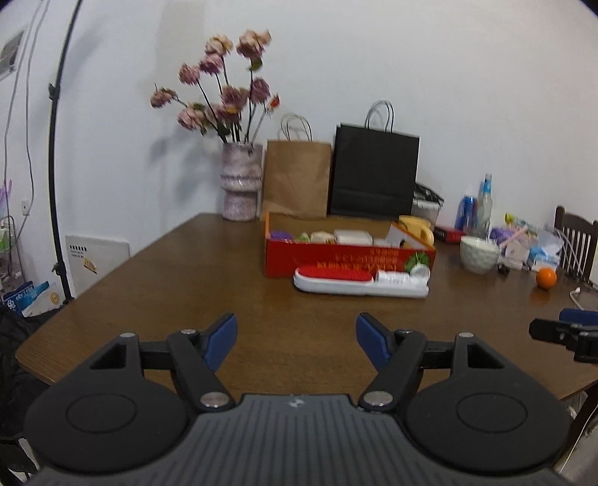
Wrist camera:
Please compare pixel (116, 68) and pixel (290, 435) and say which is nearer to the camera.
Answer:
Pixel (290, 435) is closer to the camera.
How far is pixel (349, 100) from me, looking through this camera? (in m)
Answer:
Depth: 0.813 meters.
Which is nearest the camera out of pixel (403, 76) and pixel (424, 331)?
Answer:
Pixel (424, 331) is nearer.
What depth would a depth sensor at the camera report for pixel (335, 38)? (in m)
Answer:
Looks like 0.739 meters.
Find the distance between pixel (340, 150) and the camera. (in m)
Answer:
Roughly 0.775 meters.
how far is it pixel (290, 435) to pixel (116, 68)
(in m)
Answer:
1.281 meters
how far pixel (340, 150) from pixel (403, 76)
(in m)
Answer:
Just about 0.383 meters.
